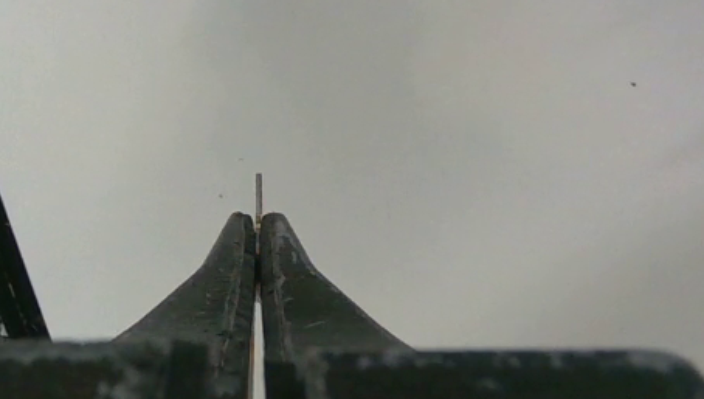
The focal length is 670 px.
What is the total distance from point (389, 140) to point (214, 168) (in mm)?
95

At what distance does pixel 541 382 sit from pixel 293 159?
0.326m

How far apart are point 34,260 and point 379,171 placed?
0.639 feet

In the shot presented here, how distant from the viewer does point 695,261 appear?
1.147ft

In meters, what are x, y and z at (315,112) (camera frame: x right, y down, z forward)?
(-0.021, -0.047, 0.360)

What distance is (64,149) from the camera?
0.360 m

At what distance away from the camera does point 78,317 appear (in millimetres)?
349

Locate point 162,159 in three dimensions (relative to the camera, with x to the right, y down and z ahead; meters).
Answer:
(-0.105, -0.022, 0.358)

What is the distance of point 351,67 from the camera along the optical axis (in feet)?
1.190

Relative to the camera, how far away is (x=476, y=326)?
0.347 meters

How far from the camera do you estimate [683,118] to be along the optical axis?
357 millimetres

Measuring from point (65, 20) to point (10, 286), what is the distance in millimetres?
156

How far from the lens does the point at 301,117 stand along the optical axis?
1.180ft

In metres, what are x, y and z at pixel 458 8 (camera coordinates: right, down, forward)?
(0.056, -0.104, 0.366)

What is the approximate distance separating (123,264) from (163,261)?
0.023 meters

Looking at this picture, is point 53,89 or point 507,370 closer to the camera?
point 507,370

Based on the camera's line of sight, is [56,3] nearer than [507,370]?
No

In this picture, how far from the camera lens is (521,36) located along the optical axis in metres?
0.363

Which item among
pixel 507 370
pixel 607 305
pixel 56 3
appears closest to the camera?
pixel 507 370

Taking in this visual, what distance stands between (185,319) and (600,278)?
298 mm

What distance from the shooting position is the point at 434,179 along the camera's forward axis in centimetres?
35.5

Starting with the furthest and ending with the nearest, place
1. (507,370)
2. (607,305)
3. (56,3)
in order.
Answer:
(56,3) → (607,305) → (507,370)
